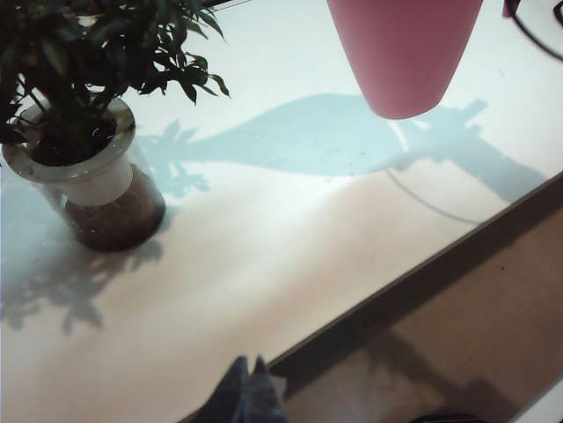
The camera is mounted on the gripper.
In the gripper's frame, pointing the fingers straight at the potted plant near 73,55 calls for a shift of 150 millimetres to the left and 38 millimetres up.
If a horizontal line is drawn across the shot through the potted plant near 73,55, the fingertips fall below it.
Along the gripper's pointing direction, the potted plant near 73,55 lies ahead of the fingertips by 245 millimetres.
